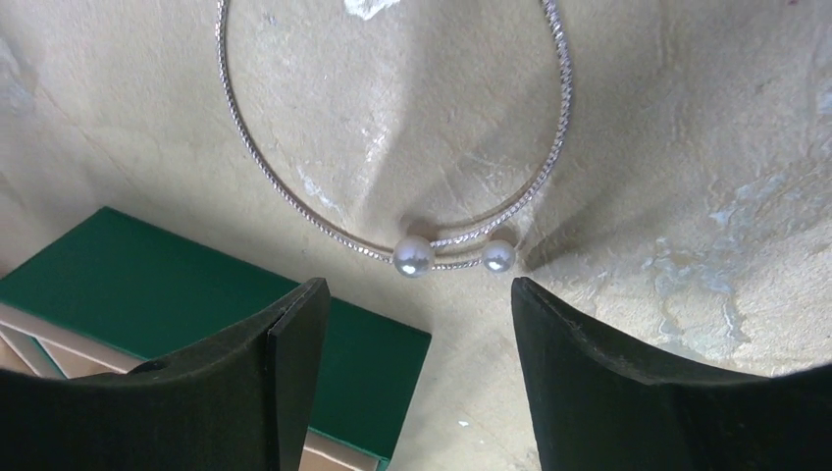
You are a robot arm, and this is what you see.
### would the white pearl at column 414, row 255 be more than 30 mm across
No.

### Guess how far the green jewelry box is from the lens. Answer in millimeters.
177 mm.

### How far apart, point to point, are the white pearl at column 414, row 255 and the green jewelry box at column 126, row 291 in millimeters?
126 mm.

